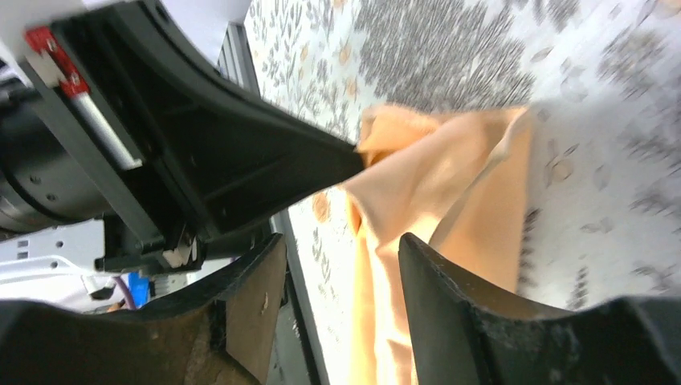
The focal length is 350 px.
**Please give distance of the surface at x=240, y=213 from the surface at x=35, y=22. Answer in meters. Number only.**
0.099

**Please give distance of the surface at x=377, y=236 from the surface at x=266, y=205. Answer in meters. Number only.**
0.057

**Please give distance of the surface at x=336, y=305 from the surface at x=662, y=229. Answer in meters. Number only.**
0.218

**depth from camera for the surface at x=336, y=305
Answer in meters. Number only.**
0.284

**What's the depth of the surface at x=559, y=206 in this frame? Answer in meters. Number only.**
0.140

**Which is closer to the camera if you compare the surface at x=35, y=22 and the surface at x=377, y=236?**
surface at x=35, y=22

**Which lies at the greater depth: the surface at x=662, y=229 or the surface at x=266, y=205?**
surface at x=266, y=205

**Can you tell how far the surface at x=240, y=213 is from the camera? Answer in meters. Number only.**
0.169

